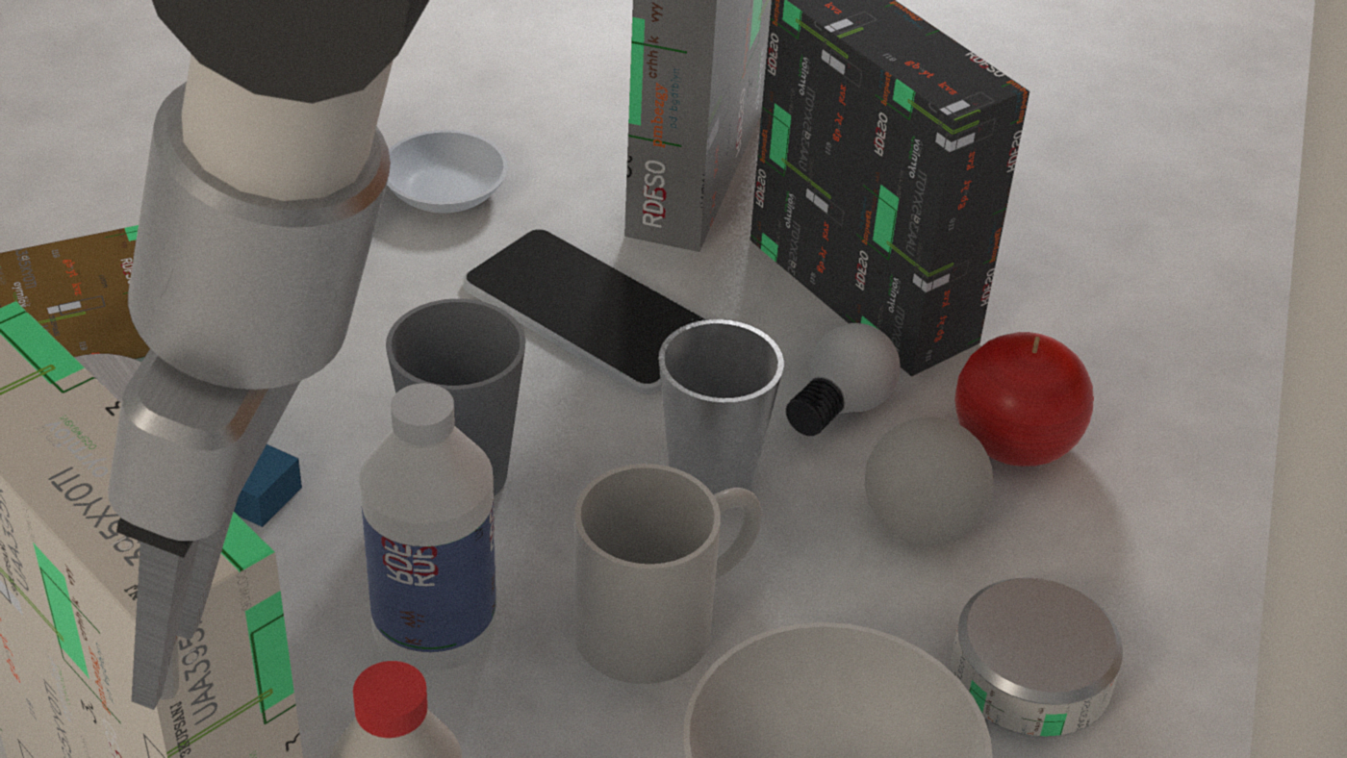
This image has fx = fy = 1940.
**Distance from camera to the phone at pixel (581, 306): does it exceed 70 centimetres?**
Yes.

**From the camera, how far is the cup at pixel (712, 424)? Say it as you would aloud.**
One hundred five centimetres.

**The can at pixel (1037, 656) is how far from the camera? Say it as you would aloud.**
Ninety-nine centimetres.

**what depth is the bowl at pixel (445, 170) at
Say it as you would aloud.**
One hundred thirty-three centimetres.

